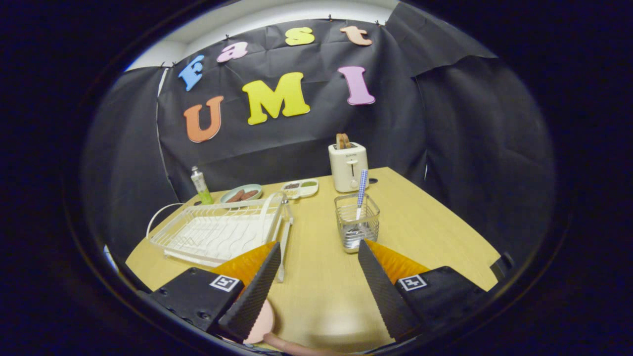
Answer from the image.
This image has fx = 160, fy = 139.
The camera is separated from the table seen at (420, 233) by 0.286 metres.
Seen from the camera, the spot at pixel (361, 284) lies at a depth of 0.201 metres.
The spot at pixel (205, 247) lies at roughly 0.291 metres from the camera.
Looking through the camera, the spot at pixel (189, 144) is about 0.711 metres away.
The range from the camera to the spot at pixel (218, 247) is 0.298 metres.
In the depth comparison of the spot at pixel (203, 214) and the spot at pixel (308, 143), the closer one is the spot at pixel (203, 214).
